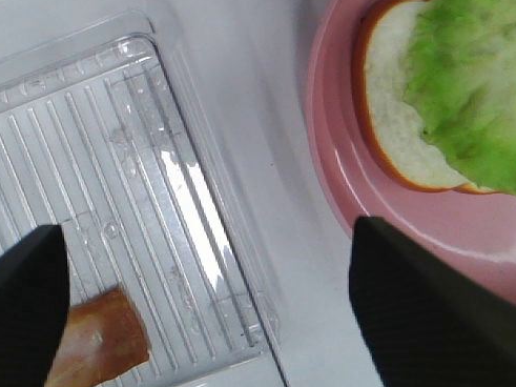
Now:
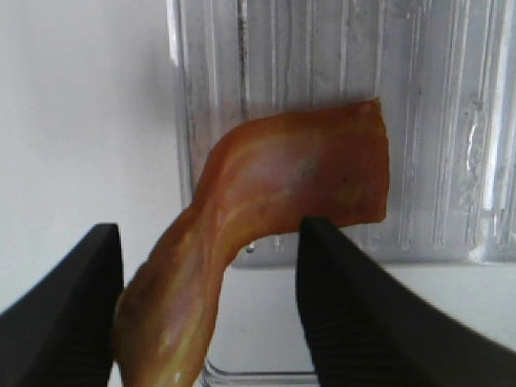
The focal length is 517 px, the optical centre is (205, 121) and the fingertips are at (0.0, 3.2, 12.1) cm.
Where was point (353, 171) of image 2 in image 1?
[119, 334]
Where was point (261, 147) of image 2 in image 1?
[64, 336]
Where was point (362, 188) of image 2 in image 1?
[128, 343]
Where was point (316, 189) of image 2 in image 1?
[105, 351]
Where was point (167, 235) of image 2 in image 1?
out of view
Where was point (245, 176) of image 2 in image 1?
[59, 356]
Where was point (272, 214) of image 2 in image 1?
[84, 374]
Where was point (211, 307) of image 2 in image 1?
out of view
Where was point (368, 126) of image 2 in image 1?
[117, 305]
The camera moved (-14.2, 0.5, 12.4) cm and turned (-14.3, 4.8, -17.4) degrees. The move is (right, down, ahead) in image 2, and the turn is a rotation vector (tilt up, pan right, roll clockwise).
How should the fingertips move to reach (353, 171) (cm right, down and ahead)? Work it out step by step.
Same point in image 1: (119, 334)
Lens distortion: small
Without the rotation = (119, 334) rotated by (14.3, -4.8, 17.4) degrees = (42, 160)
Parallax in x = 42 - 353 = -311 px
Pixels from centre = 42 - 205 = -163 px
Depth = (focal length * move right - pixels from centre * move ahead) / parallax = (517 * (-14.2) - (-163) * 12.4) / (-311) = (-7341.4 - (-2021.2)) / (-311) = -5320.2 / (-311) = 17.1 cm
Right of the camera = (x - centre x) * depth / focal length = (353 - 205) * 17.1 / 517 = 4.9 cm
Down from the camera = (y - centre y) * depth / focal length = (171 - 121) * 17.1 / 517 = 1.7 cm
Offset = (right, down, depth) - fingertips = (4.9, 1.7, 17.1) - (0.0, 3.2, 12.1) = (4.9, -1.5, 5.0) cm
Between the fingers? no
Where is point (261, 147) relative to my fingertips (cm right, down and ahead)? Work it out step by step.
Same point in image 1: (64, 336)
Lens distortion: small
Without the rotation = (64, 336) rotated by (14.3, -4.8, 17.4) degrees = (-11, 147)
Parallax in x = -11 - 261 = -272 px
Pixels from centre = -11 - 205 = -216 px
Depth = (focal length * move right - pixels from centre * move ahead) / parallax = (517 * (-14.2) - (-216) * 12.4) / (-272) = (-7341.4 - (-2678.4)) / (-272) = -4663 / (-272) = 17.1 cm
Right of the camera = (x - centre x) * depth / focal length = (261 - 205) * 17.1 / 517 = 1.9 cm
Down from the camera = (y - centre y) * depth / focal length = (147 - 121) * 17.1 / 517 = 0.9 cm
Offset = (right, down, depth) - fingertips = (1.9, 0.9, 17.1) - (0.0, 3.2, 12.1) = (1.9, -2.3, 5.0) cm
Between the fingers? no
